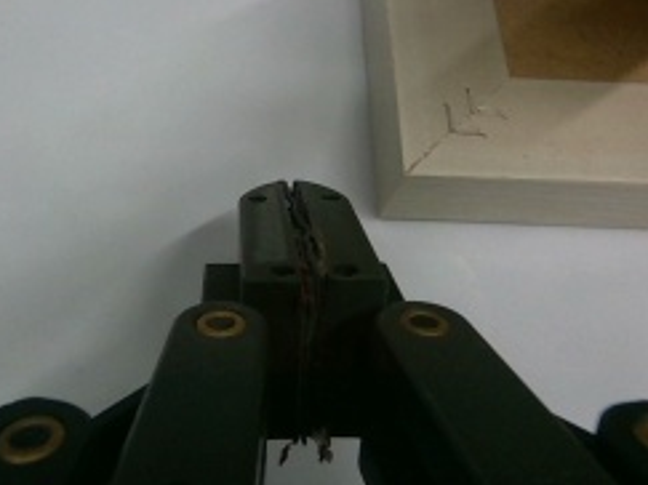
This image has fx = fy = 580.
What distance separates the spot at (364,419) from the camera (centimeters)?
8.4
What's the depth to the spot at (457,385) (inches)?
2.6
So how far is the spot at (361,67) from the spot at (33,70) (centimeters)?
9.3
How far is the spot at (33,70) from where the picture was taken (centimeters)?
14.7
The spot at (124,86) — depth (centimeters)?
15.1
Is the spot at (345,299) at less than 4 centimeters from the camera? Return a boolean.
False
